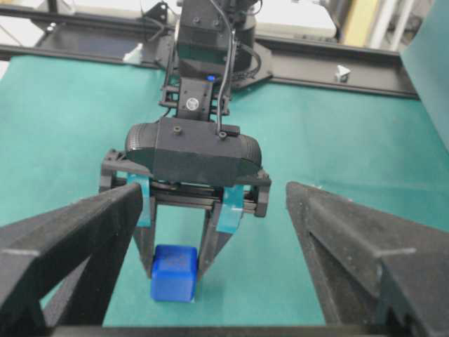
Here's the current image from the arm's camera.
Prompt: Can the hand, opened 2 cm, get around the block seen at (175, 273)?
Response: nope

